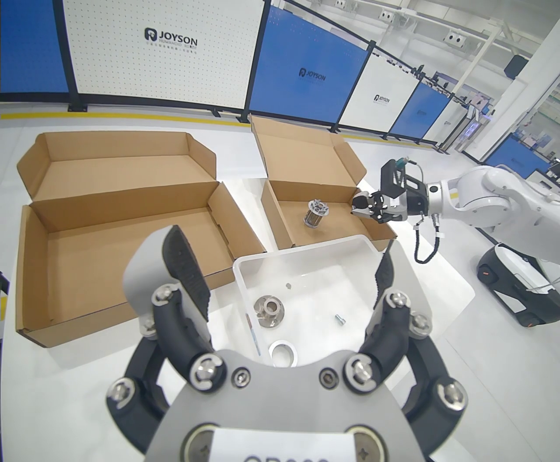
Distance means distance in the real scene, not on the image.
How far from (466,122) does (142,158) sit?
5.21 metres

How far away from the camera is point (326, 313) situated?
0.42m

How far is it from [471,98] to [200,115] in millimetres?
4698

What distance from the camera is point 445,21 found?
307.2 centimetres

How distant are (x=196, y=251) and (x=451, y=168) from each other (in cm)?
419.0

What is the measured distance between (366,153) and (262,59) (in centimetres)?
161.0

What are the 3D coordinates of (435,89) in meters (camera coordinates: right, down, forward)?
(2.316, -2.099, 2.908)

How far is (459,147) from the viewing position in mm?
4016

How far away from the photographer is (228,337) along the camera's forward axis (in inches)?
13.24

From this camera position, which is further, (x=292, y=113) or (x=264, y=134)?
(x=292, y=113)

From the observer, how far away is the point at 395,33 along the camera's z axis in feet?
11.44

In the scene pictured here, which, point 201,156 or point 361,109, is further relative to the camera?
point 361,109

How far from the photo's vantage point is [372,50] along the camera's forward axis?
7.010 feet

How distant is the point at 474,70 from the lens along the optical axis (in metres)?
3.30

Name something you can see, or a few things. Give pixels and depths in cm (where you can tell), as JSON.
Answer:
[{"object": "clear plastic tray", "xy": [306, 256]}, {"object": "flanged metal hub", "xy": [270, 310], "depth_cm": 38.0}, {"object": "small bolt", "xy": [339, 319], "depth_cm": 41.4}, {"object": "metal ring", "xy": [283, 352]}]

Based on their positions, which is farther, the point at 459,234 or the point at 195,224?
the point at 459,234

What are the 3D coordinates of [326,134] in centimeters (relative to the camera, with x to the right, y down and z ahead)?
(17.0, -34.5, 73.7)

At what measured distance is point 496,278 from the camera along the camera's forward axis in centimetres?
144.9
